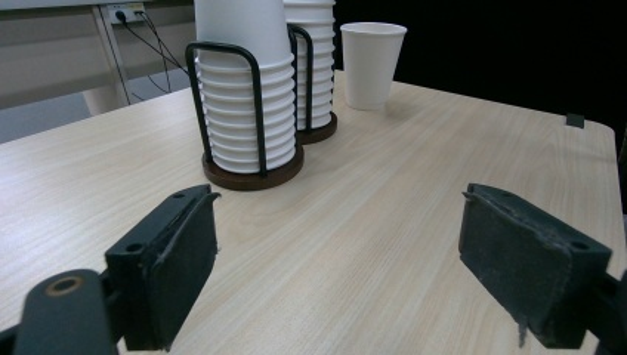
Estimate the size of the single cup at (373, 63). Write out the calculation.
True span ≈ 12.1 cm
Edges: (373, 22), (373, 108)
Span in the image = 108 - 22 = 86 px
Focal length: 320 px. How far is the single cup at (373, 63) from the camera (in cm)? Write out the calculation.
Depth = focal length · true span / span in the image = 320 · 12.1 / 86 = 45.0 cm
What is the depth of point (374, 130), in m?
0.411
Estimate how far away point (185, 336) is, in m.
0.182
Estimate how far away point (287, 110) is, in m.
0.290
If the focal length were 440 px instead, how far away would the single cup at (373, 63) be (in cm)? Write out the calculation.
Depth = focal length · true span / span in the image = 440 · 12.1 / 86 = 61.9 cm
